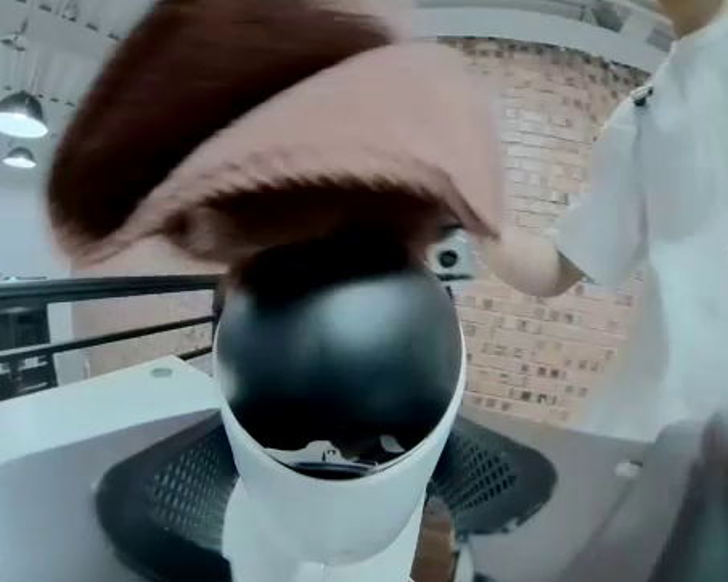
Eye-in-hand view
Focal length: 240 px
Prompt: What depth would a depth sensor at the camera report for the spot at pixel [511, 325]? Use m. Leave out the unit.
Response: 0.973

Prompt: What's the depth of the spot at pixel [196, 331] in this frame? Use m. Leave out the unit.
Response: 1.536

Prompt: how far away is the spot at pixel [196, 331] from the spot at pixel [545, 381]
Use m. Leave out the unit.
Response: 2.130

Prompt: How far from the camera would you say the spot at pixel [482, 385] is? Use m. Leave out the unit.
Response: 1.018

